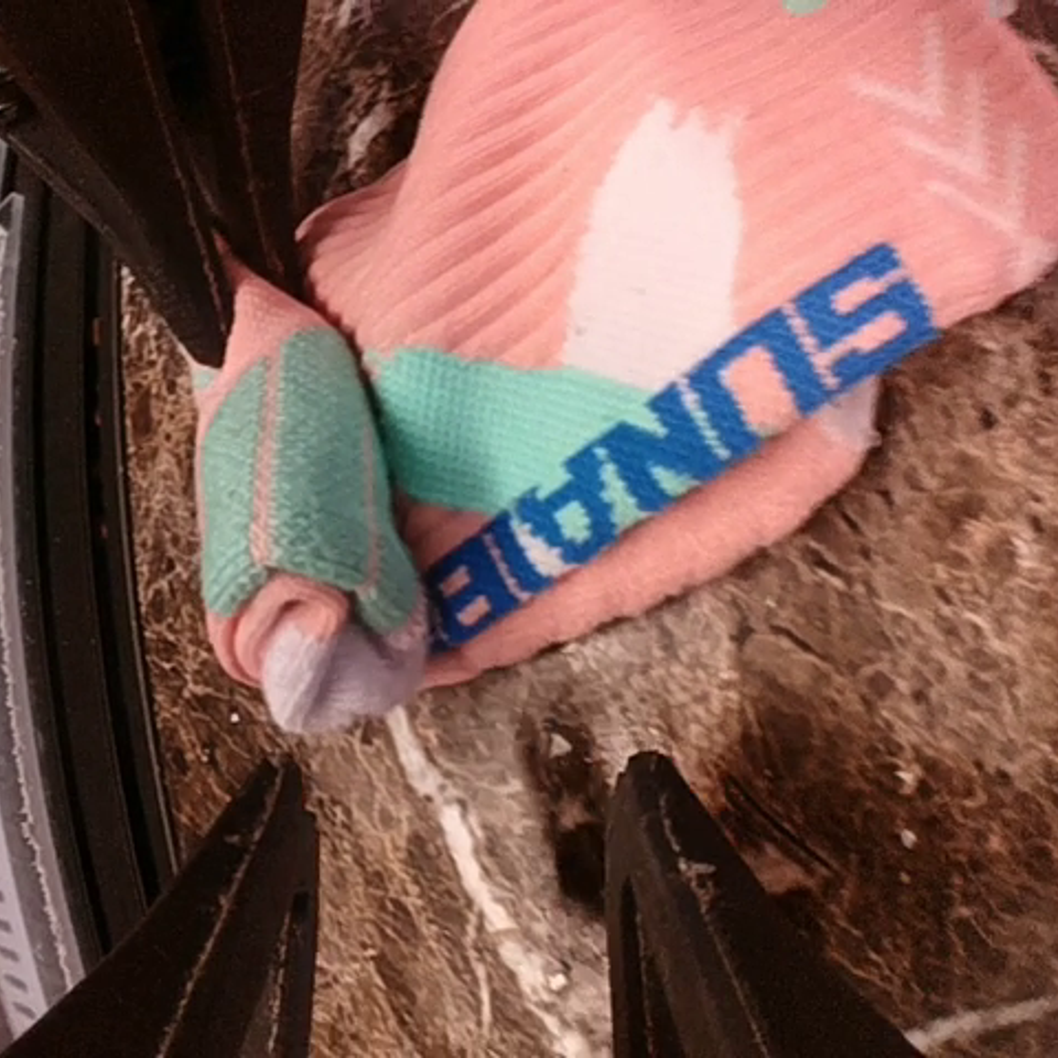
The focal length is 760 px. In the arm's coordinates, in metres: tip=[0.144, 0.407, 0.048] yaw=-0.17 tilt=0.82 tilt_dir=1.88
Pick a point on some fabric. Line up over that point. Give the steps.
Fabric: pixel (671, 221)
Where the gripper would land: (574, 745)
Error right in the image ~ 0.024 m
Error up in the image ~ 0.069 m
Image right, in the arm's axes = (cos(yaw), sin(yaw)) = (cos(-0.17), sin(-0.17)) = (0.986, -0.169)
Image up, in the arm's axes = (-sin(yaw), cos(yaw)) = (0.169, 0.986)
Move = error right * image right + error up * image up = 0.024 * (0.986, -0.169) + 0.069 * (0.169, 0.986) = (0.035, 0.064) m
Goal = tip + move = (0.144, 0.407) + (0.035, 0.064) = (0.179, 0.471) m
Length of the move = sqrt(0.035**2 + 0.064**2) = 0.073 m
Lined up to begin with (within 0.02 m)? 0.073 >= 0.02, so no
